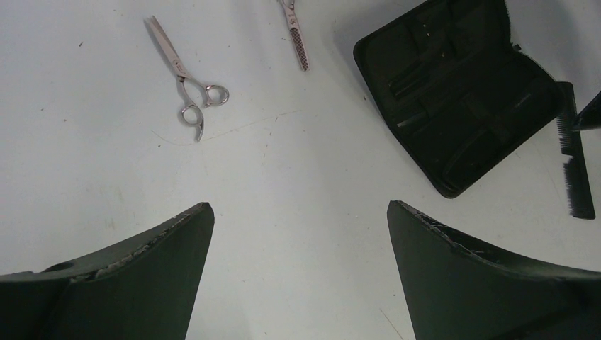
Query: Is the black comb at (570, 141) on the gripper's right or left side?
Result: Confirmed: right.
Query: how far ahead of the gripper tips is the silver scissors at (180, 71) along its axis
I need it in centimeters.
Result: 23.4 cm along the approach axis.
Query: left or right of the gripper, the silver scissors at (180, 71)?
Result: Hmm, left.
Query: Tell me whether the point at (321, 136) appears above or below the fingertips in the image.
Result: The point at (321, 136) appears above the fingertips in the image.
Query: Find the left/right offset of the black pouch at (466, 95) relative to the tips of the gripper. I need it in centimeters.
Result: Looks like 20.7 cm to the right.
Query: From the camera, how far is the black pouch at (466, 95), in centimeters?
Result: Looks like 37.9 cm.
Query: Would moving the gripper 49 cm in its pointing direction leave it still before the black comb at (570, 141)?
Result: no
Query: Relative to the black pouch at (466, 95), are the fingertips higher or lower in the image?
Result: In the image, the fingertips appear lower than the black pouch at (466, 95).
